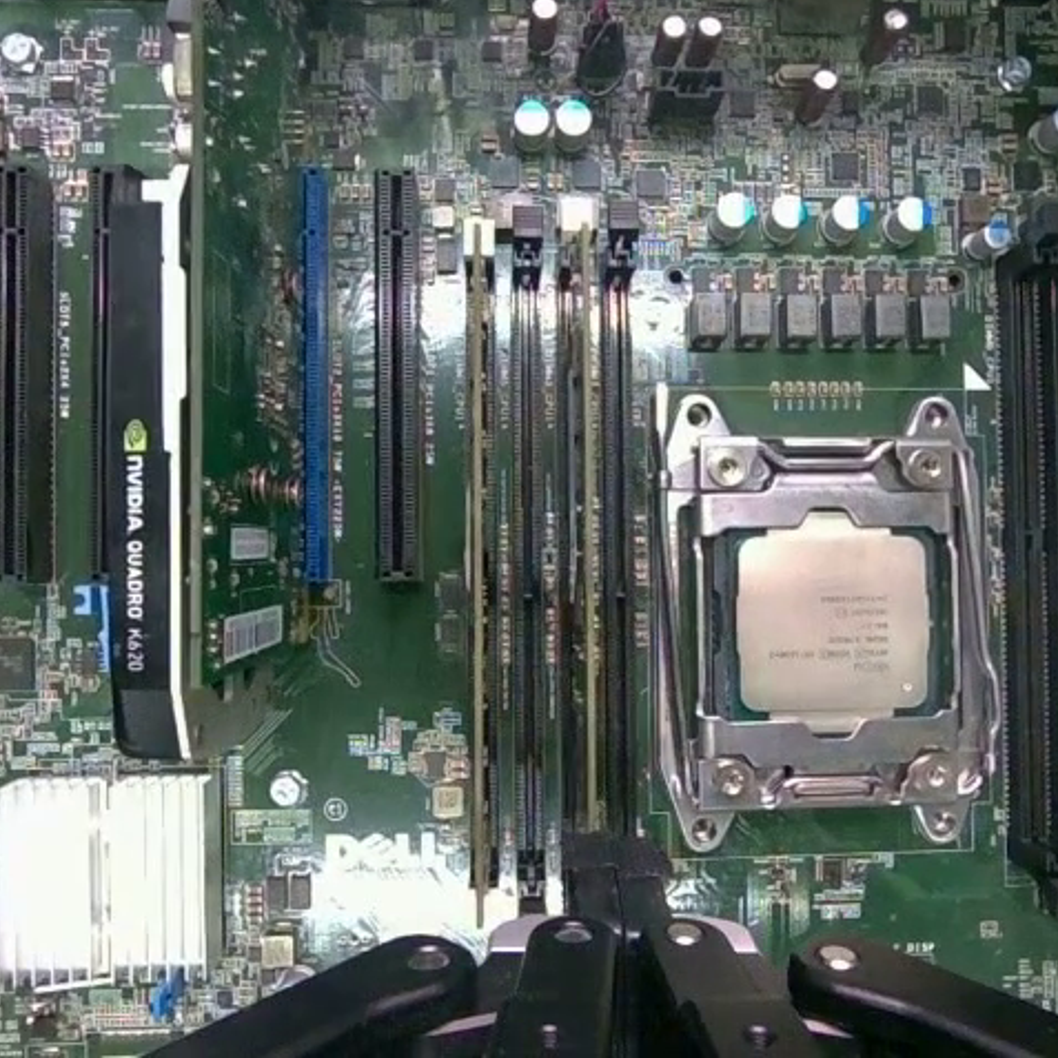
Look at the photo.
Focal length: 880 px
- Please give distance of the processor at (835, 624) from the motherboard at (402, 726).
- About 99 millimeters.
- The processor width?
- About 44 millimeters.
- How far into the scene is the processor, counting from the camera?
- About 195 millimeters.
